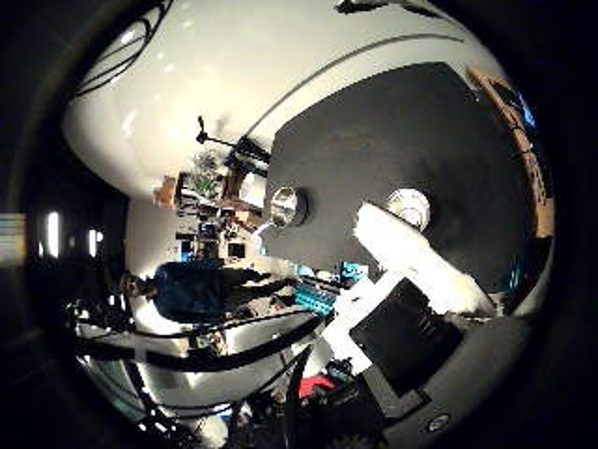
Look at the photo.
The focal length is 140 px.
**How far off is pixel <316, 131> from whoever took this picture?**
approximately 0.648 m

**How far off is pixel <296, 260> from whoever took this picture?**
approximately 0.618 m

**How far off is pixel <292, 169> from whoever took this picture?**
approximately 0.742 m

**How far off is pixel <298, 165> from whoever took this picture?**
approximately 0.711 m

